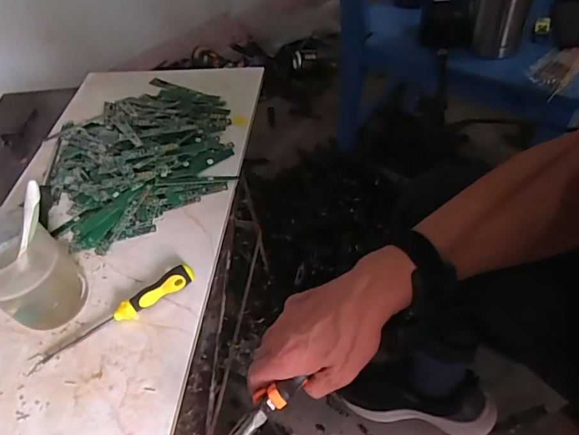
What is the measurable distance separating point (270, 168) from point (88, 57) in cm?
59.7

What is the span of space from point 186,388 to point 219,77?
0.463 meters

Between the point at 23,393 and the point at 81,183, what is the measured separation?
0.823 ft

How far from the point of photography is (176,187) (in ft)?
1.753

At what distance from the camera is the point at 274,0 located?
1283 millimetres

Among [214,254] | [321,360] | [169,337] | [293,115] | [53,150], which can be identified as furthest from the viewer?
[293,115]

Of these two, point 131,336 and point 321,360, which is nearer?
point 321,360

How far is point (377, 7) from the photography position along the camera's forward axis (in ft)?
2.497

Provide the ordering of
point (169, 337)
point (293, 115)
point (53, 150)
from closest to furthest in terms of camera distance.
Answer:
point (169, 337), point (53, 150), point (293, 115)

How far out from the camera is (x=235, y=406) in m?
0.795

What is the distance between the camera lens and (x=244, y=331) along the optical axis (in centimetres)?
87.7

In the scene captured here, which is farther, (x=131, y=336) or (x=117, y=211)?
(x=117, y=211)

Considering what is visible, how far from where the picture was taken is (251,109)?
0.626 m

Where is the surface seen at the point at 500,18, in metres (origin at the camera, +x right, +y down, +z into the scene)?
(0.283, -0.265, 0.610)

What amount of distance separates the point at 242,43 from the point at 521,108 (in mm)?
882

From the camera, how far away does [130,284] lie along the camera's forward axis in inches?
18.19

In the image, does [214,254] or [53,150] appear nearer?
[214,254]

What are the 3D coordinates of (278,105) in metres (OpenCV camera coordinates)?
(-0.029, -0.293, 1.188)

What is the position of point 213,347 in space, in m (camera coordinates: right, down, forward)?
(-0.073, 0.126, 0.419)

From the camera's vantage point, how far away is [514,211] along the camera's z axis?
0.339 metres

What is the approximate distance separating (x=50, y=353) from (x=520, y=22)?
0.698 m

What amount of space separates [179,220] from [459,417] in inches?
19.78

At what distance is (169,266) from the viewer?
1.543 feet
